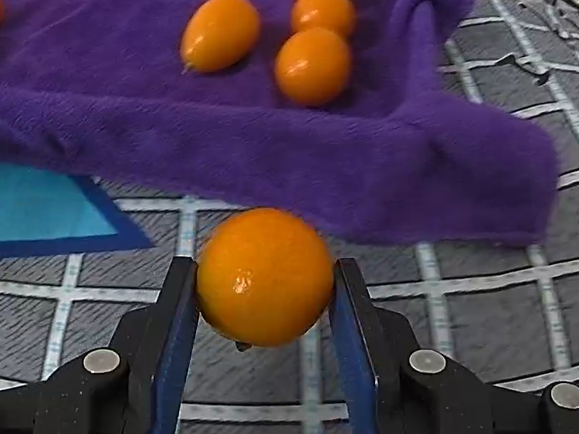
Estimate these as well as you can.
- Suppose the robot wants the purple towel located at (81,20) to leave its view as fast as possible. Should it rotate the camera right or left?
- Right
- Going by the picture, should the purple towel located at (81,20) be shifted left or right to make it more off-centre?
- Left
